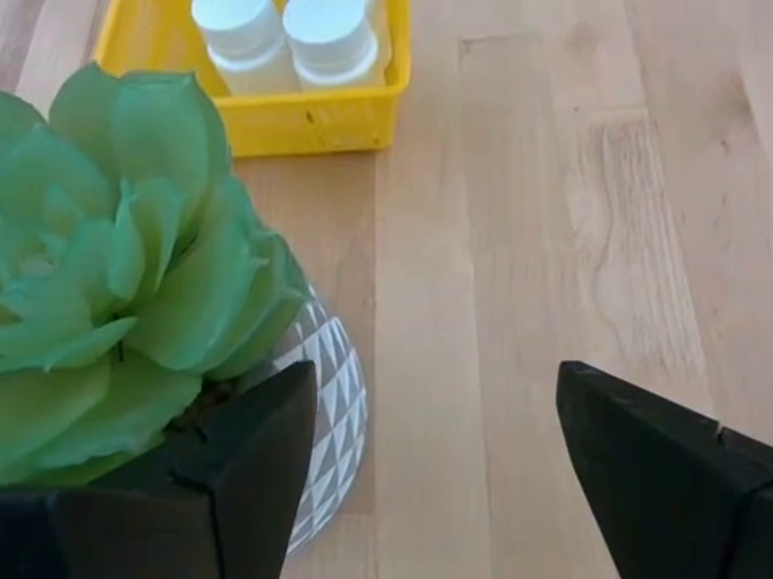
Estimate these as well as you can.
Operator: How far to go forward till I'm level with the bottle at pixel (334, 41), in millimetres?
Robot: Close to 142 mm.
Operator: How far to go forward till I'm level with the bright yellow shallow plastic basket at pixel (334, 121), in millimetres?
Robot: Close to 163 mm.
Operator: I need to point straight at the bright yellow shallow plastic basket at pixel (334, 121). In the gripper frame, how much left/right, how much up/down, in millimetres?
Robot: Shift 35 mm left and 45 mm up.
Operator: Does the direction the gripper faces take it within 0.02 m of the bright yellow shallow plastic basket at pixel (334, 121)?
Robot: Nope.
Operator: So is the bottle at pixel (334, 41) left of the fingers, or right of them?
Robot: From what I can see, left.
